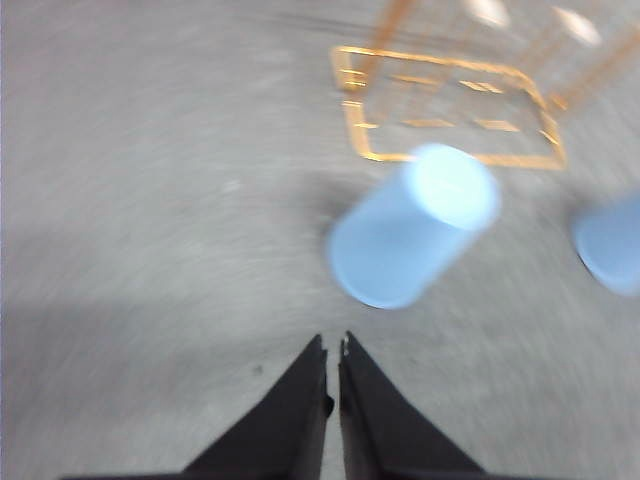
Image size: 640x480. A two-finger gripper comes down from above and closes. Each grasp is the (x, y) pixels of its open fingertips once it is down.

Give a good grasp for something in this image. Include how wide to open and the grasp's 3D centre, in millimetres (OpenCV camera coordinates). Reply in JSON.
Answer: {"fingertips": [[372, 171], [469, 263]], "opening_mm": 84, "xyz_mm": [55, -14, 286]}

